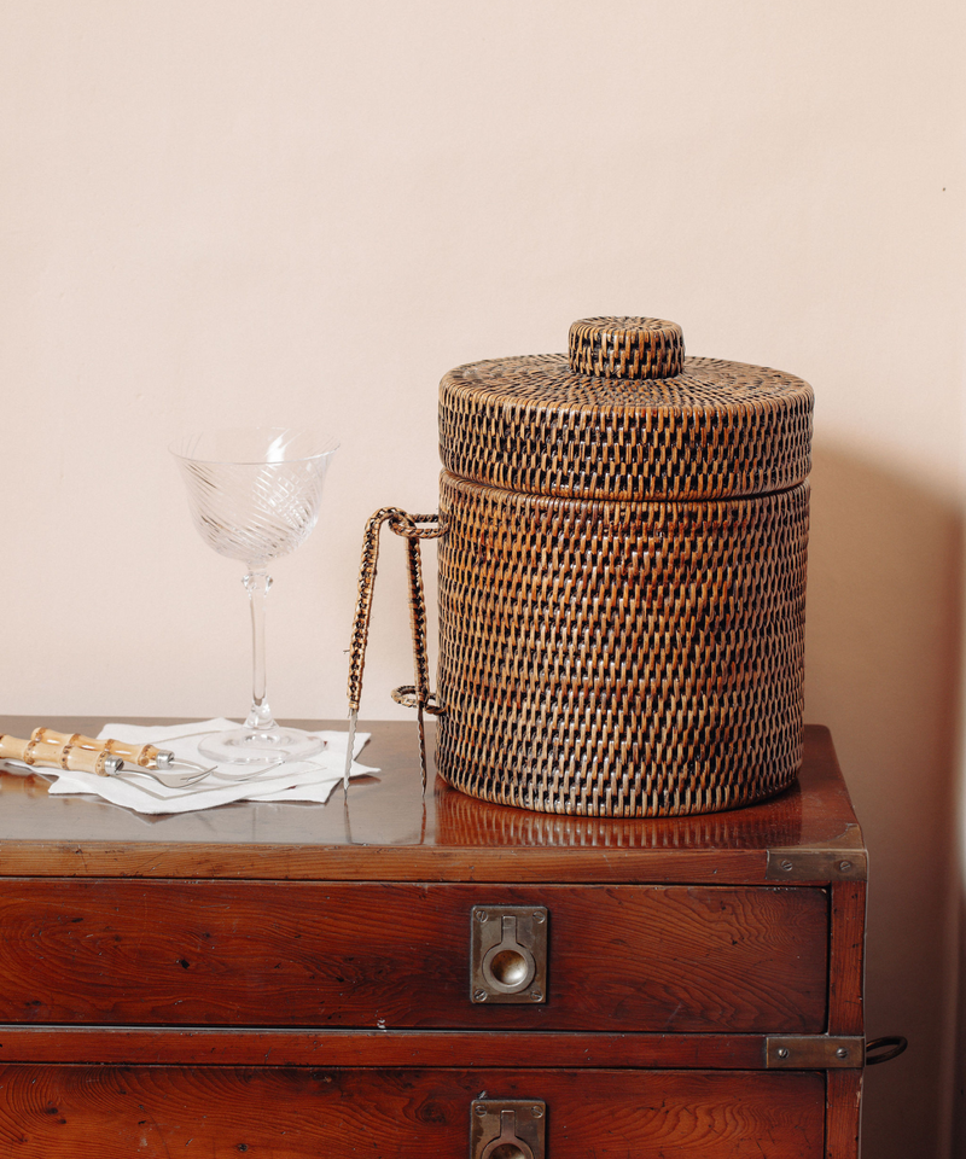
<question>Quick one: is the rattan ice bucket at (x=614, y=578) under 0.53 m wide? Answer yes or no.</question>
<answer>Yes</answer>
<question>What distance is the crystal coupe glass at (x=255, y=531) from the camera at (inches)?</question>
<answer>42.2</answer>
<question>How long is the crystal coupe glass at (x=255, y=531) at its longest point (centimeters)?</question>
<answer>17.6</answer>
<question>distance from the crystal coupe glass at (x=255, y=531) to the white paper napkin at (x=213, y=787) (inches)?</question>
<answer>5.4</answer>
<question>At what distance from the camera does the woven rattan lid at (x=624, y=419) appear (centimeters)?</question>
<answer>97.8</answer>
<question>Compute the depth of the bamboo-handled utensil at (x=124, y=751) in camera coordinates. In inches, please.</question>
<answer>42.2</answer>
